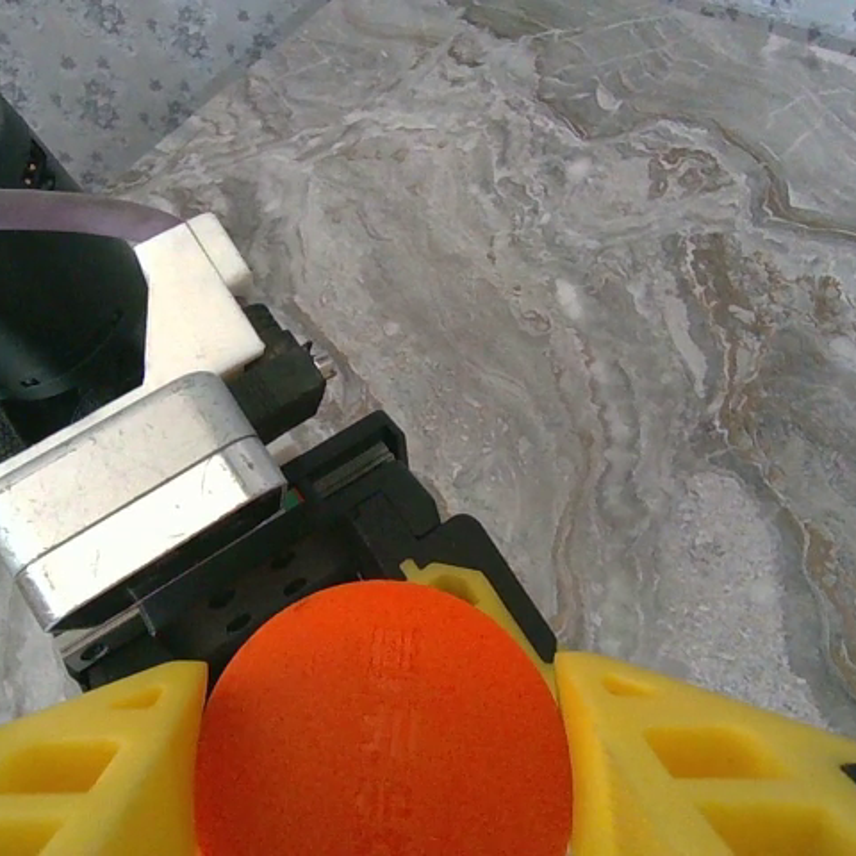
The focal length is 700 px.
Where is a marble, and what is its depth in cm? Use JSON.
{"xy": [612, 241], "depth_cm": 44.1}
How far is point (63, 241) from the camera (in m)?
0.169
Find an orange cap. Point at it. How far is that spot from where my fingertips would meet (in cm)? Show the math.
Where the fingertips would meet: at (379, 692), depth ≈ 9.3 cm
Orange cap: at (378, 723), depth ≈ 8.2 cm
Forward = object depth − fingertip depth = 8.2 − 9.3 = -1.1 cm
Right of the fingertips ≈ 0.0 cm
Down from the fingertips ≈ -0.1 cm
Distance = √(forward² + right² + down²) = √((-1.1)² + 0.0² + (-0.1)²) = 1.1 cm
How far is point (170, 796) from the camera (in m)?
0.075
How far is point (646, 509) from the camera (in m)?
0.356
